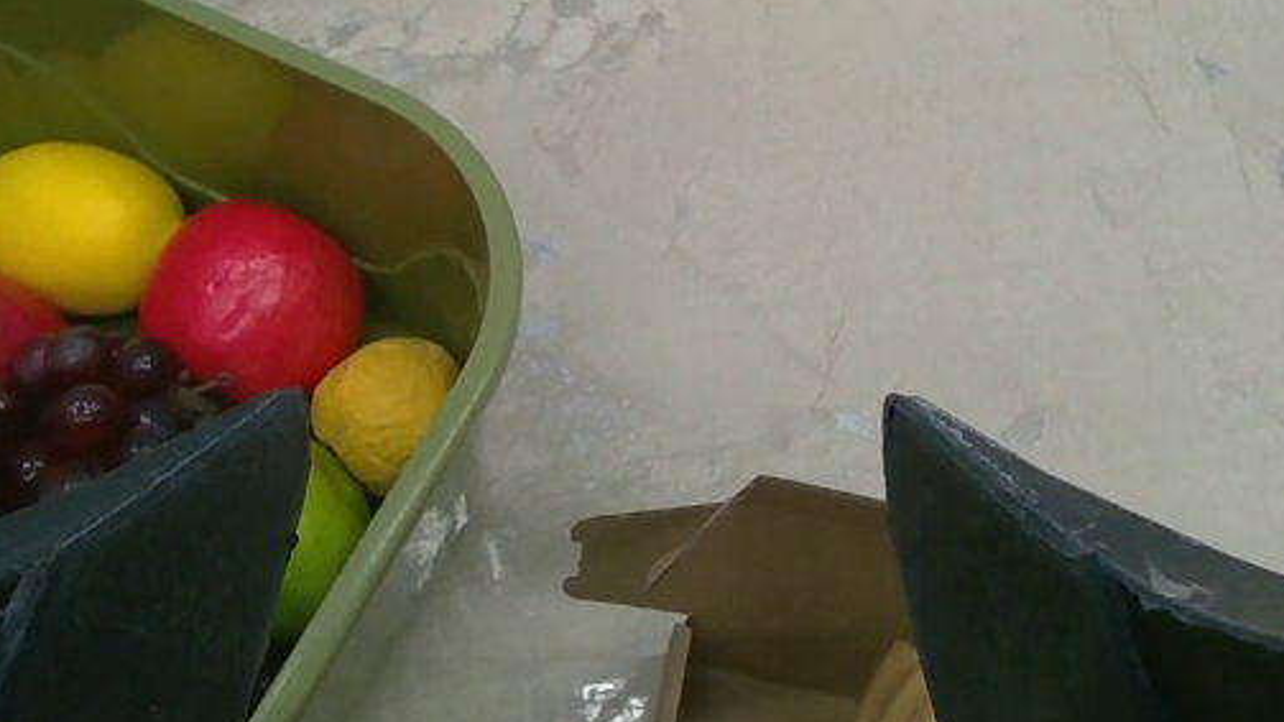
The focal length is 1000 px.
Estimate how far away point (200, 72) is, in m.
0.34
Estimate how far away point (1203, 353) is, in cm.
47.3
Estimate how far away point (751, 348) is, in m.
0.46
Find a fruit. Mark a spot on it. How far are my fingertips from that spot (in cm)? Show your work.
Where the fingertips would meet: pixel (591, 417), depth ≈ 14.8 cm
Fruit: pixel (248, 297), depth ≈ 33.9 cm
Ahead = object depth − fingertip depth = 33.9 − 14.8 = 19.1 cm
Right of the fingertips ≈ -12.8 cm
Down from the fingertips ≈ -0.9 cm
Total distance = √(ahead² + right² + down²) = √(19.1² + (-12.8)² + (-0.9)²) = 23.0 cm
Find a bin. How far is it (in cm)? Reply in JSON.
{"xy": [483, 207], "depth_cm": 28.1}
